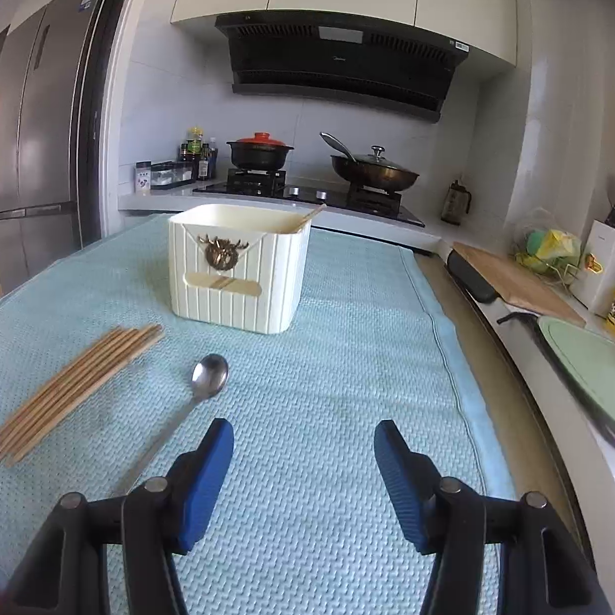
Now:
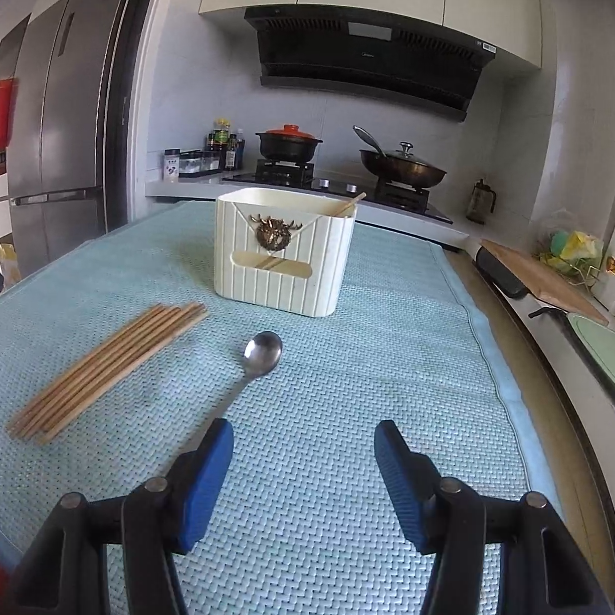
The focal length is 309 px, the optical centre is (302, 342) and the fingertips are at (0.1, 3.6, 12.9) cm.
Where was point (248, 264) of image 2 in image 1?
[201, 284]
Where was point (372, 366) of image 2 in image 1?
[322, 383]
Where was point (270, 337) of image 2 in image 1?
[216, 360]
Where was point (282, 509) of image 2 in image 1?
[222, 530]
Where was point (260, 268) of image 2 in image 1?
[212, 288]
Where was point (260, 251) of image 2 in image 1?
[210, 272]
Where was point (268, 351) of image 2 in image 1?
[214, 374]
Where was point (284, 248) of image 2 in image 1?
[232, 268]
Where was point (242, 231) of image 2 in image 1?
[193, 252]
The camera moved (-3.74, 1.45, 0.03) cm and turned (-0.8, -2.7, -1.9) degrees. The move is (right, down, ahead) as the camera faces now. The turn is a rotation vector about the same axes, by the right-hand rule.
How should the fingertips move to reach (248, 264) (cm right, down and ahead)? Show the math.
In image 1: (201, 284)
Lens distortion: too large to triangulate
Depth ≈ 34.8 cm
Right of the camera ≈ -6.2 cm
Down from the camera ≈ -9.1 cm
Offset = (right, down, depth) − fingertips = (-6.2, -9.1, 34.8) − (0.1, 3.6, 12.9) = (-6.3, -12.7, 21.9) cm
Between the fingers? no
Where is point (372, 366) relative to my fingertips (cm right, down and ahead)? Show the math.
In image 1: (322, 383)
Lens distortion: small
Without the rotation = (322, 383) rotated by (0.8, 2.7, 1.9) degrees = (335, 380)
Shift in x = 335 − 372 = -37 px
Pixels from centre = 335 − 302 = 33 px
Depth = (focal length × move right − pixels from centre × move ahead) / shift = (309 × (-3.74) − 33 × 0.03) / (-37) = (-1155.66 − 0.99) / (-37) = -1156.65 / (-37) = 31.3 cm
Right of the camera = (x − centre x) × depth / focal length = (372 − 302) × 31.3 / 309 = 7.1 cm
Down from the camera = (y − centre y) × depth / focal length = (366 − 342) × 31.3 / 309 = 2.4 cm
Offset = (right, down, depth) − fingertips = (7.1, 2.4, 31.3) − (0.1, 3.6, 12.9) = (7.0, -1.2, 18.4) cm
Between the fingers? no
